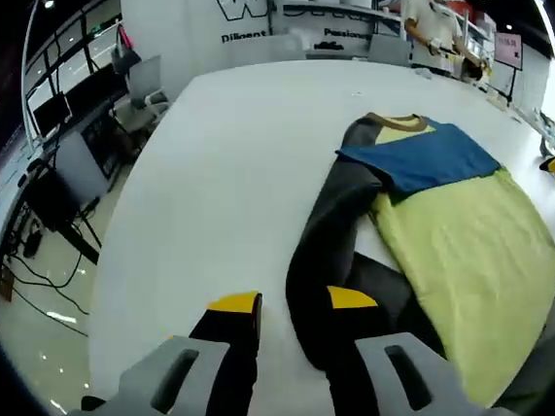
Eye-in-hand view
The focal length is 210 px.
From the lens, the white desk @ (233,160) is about 251 mm away.
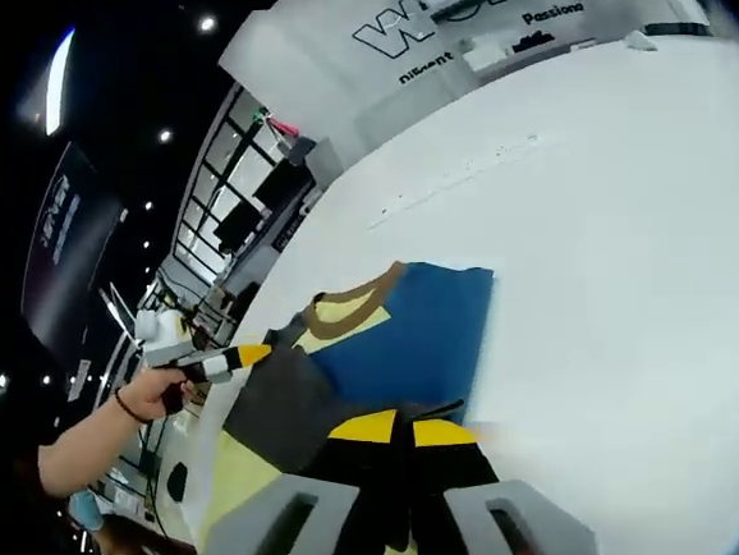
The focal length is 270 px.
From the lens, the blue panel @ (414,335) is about 174 mm away.
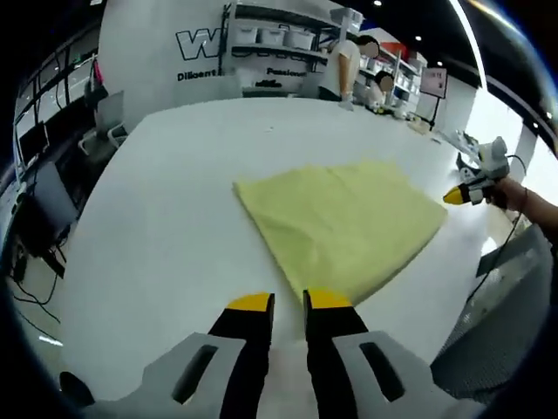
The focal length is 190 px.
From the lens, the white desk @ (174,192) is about 249 mm away.
